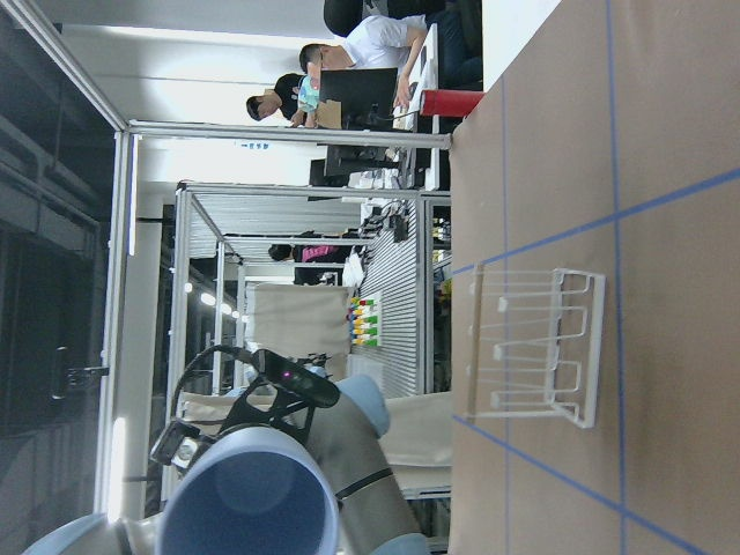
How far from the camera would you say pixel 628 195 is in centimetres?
70.6

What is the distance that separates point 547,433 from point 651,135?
0.49 m

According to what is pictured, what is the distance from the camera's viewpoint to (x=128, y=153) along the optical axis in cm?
167.1

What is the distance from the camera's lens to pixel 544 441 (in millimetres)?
881

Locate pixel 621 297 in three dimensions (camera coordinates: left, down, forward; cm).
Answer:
(-33.7, 3.0, 71.6)

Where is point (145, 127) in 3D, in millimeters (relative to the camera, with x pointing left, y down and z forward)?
(647, -425, 1531)

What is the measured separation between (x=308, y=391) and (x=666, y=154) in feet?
1.64

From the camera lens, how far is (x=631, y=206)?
0.70 m

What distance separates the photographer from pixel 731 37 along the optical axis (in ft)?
1.78

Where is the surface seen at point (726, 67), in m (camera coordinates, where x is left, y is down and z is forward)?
(-0.368, -0.215, 0.547)

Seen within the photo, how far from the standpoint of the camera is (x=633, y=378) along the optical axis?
0.69m

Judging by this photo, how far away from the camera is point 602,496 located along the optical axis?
73.0 centimetres

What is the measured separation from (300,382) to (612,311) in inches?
18.25

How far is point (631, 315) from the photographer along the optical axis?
0.69 metres

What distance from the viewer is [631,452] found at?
0.68m

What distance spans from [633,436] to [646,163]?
346 millimetres

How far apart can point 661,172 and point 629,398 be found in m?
0.29
